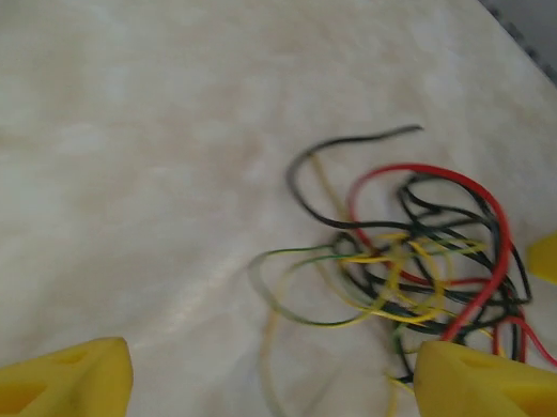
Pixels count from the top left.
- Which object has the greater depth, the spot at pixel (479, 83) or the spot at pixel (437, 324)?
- the spot at pixel (479, 83)
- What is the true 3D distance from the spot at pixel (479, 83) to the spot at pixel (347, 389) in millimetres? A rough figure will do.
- roughly 259 millimeters
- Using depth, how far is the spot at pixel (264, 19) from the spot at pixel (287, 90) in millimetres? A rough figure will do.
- roughly 50 millimeters
